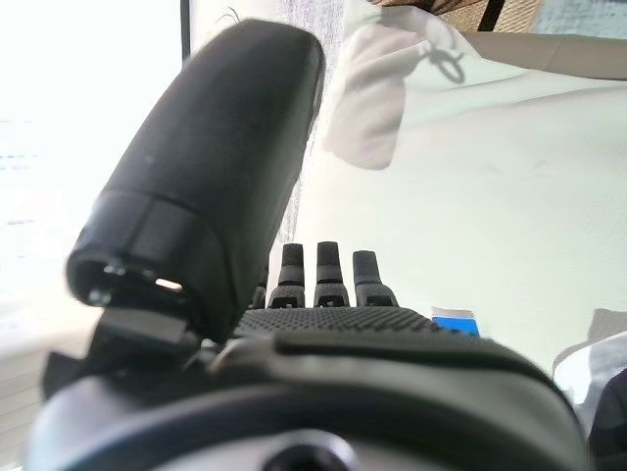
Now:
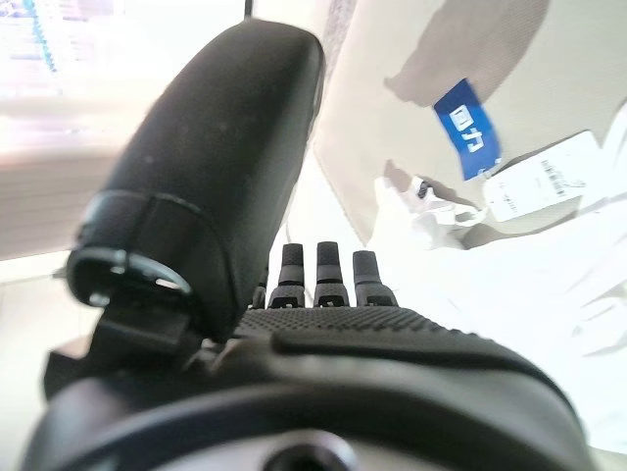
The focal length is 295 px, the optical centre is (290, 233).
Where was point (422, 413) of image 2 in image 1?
on the gripper
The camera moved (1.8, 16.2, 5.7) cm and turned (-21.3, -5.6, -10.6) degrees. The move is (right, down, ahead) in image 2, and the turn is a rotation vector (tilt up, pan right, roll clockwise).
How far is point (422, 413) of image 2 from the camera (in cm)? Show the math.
Match in image 1: it moves with the camera, so can't triangulate
Depth ≈ 4.9 cm
